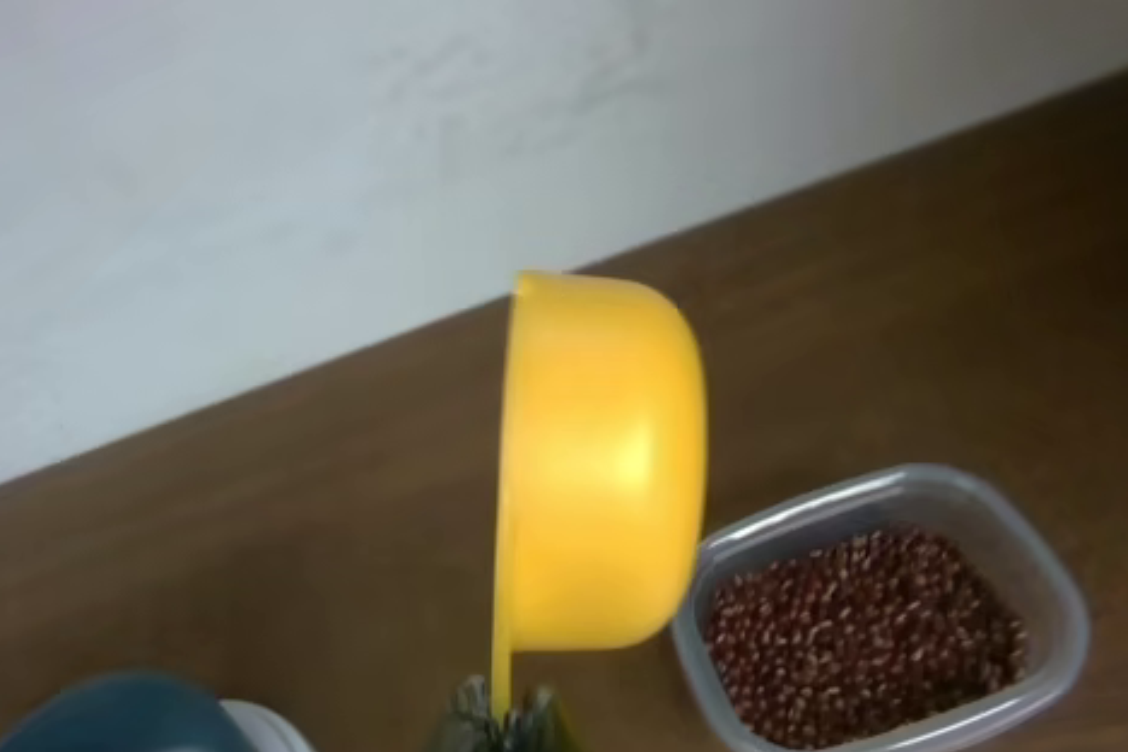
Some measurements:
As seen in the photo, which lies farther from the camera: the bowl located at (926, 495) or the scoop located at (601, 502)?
The bowl.
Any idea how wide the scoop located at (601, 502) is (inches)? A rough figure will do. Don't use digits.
One inch.
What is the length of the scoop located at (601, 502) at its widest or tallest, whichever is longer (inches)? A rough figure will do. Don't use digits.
Two inches.
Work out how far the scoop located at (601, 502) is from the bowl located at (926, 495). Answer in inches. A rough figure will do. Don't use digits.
Thirteen inches.
